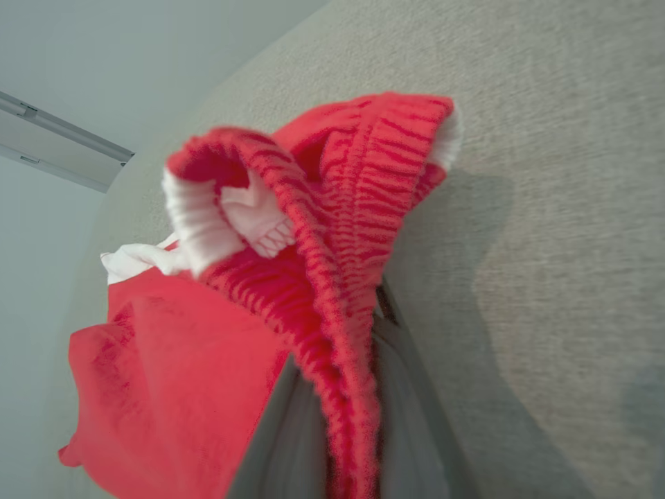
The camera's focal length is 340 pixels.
depth of pixel x=589, y=66 = 10 cm.
distance to pixel x=43, y=57 minus distance to pixel x=606, y=48 = 55 cm.
direct distance pixel x=43, y=57–pixel x=589, y=66 = 92 cm.
depth of pixel x=625, y=454 = 7 cm.
pixel x=278, y=28 rearward offset from pixel x=474, y=157 = 45 cm.
camera-to-pixel x=288, y=96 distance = 22 cm.
Euclidean pixel x=288, y=96–pixel x=606, y=48 = 17 cm.
straight-line distance pixel x=625, y=454 to pixel x=474, y=157 = 9 cm.
